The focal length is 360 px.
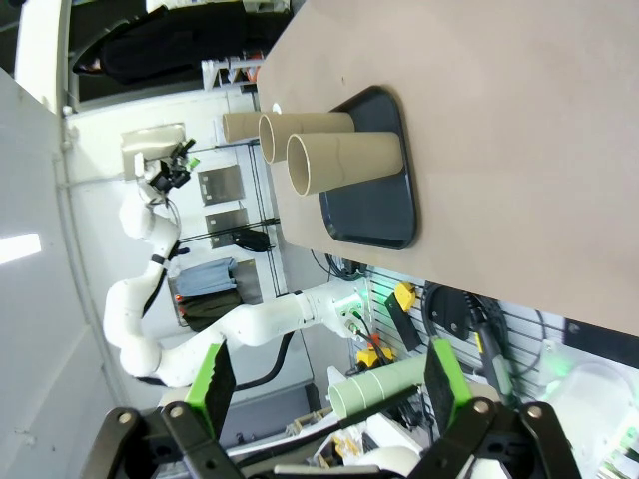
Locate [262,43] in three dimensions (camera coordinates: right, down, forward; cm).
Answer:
(-43.5, -148.8, 231.9)

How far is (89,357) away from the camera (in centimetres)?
326.7

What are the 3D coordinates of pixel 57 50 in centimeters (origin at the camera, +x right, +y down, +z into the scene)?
(-311.8, -233.4, 297.3)

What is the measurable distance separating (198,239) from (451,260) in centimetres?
405.6

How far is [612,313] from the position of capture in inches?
10.21

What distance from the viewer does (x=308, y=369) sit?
190.37 inches

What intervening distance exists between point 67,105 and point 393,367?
15.802ft

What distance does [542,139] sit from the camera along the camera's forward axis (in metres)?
0.300

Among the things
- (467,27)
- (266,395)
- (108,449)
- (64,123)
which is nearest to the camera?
(108,449)

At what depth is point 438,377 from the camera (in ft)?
0.373

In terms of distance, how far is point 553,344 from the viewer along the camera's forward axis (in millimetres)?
470

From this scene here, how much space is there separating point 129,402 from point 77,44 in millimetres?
4581

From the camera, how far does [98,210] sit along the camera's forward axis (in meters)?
3.736

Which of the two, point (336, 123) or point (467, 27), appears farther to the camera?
point (336, 123)

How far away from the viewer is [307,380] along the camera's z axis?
4841 millimetres

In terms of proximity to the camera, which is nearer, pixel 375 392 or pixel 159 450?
pixel 159 450

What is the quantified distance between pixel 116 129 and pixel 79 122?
527 mm

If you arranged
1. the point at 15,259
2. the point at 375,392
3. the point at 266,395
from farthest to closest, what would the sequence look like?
the point at 266,395, the point at 15,259, the point at 375,392

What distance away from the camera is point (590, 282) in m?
0.281

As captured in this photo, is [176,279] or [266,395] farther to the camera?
[266,395]

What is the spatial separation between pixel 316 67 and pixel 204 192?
12.266 ft

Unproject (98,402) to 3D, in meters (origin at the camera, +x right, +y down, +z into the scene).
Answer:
(-2.389, 1.649, 3.105)

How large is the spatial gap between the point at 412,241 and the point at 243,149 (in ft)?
13.466
